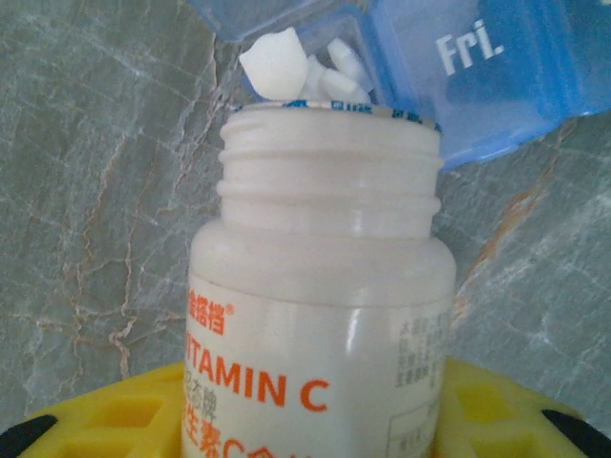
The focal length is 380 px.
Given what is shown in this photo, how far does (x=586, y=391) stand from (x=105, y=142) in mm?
157

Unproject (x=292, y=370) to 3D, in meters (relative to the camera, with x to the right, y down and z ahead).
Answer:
(-0.001, 0.017, 0.046)

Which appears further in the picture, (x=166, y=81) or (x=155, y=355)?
(x=155, y=355)

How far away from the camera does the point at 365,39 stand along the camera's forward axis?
0.077 meters

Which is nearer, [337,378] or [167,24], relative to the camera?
[337,378]

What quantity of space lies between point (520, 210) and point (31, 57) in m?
0.144

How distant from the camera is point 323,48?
9.6cm

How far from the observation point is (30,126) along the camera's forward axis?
0.376 ft

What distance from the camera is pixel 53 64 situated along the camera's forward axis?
10.9cm

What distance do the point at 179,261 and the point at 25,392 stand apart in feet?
0.286

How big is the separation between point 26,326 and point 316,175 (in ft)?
0.453

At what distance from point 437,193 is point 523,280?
0.034 metres

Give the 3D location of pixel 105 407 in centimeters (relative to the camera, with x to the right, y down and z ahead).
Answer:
(-3.5, 3.2, 6.6)

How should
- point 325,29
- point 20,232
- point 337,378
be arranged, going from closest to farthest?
point 337,378 < point 325,29 < point 20,232

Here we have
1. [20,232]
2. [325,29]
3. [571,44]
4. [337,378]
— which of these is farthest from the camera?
[20,232]

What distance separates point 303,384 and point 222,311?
0.045ft

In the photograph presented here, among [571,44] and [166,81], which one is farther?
[166,81]

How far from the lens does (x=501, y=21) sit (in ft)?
0.226

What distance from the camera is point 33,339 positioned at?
134mm

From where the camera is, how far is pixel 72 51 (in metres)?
0.107

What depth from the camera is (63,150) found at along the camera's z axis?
0.115m

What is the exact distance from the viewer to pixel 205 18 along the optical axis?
3.89 inches

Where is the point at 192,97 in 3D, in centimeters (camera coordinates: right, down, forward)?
(-3.0, -3.7, 10.4)
